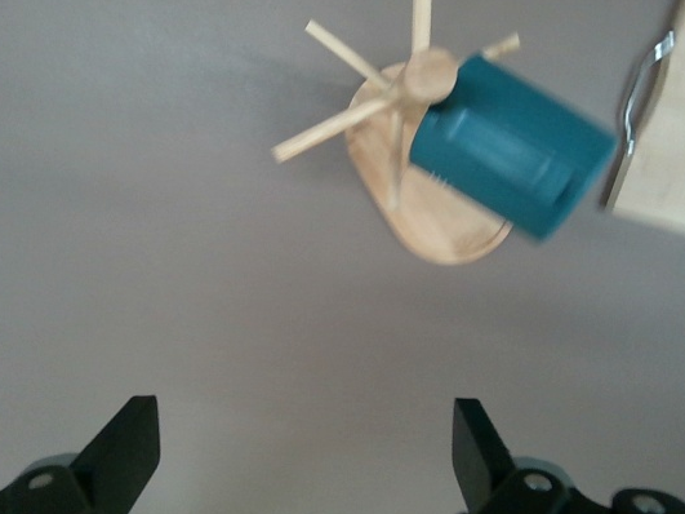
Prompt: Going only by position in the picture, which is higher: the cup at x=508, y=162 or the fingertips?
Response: In the picture, the cup at x=508, y=162 appears higher than the fingertips.

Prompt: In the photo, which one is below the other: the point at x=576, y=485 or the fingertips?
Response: In the photo, the point at x=576, y=485 is below the fingertips.

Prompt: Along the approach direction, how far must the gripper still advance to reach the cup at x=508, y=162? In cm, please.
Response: 10.5 centimeters from the fingertips.

